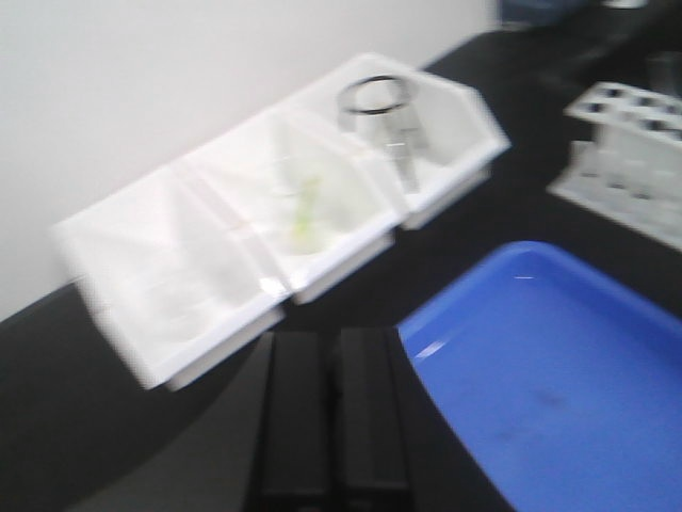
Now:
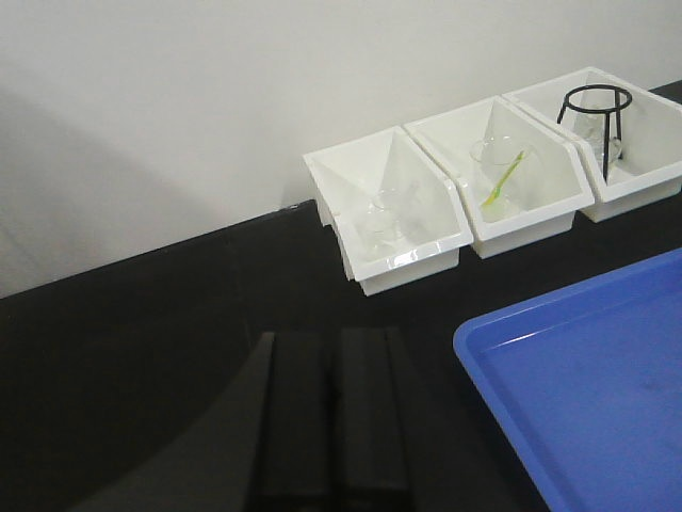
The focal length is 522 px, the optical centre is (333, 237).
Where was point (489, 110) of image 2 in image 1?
[268, 126]
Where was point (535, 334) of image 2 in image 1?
hidden
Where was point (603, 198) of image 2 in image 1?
[409, 208]
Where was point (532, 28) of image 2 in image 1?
[294, 20]
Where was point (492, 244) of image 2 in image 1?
[310, 289]
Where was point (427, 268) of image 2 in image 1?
[239, 337]
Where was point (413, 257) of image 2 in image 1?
[214, 339]
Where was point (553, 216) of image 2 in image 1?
[361, 242]
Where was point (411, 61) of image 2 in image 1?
[164, 84]
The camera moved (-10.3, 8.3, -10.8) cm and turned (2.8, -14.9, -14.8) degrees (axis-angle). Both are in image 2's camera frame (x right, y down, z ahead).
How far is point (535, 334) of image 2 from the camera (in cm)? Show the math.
In image 1: hidden, so can't triangulate
Depth by eye ≈ 57.1 cm
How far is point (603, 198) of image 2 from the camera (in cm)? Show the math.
In image 1: (409, 208)
Lens distortion: small
Corrected for the turn = (409, 208) rotated by (-2.8, 14.9, 14.8) degrees = (557, 273)
Parallax in y = 273 - 198 = 75 px
Pixels from centre = 273 - 237 = 36 px
Depth = (focal length * move down - pixels from centre * move ahead) / parallax = (522 * 8.3 - 36 * (-10.8)) / 75 = (4332.6 - (-388.8)) / 75 = 4721.4 / 75 = 63.0 cm
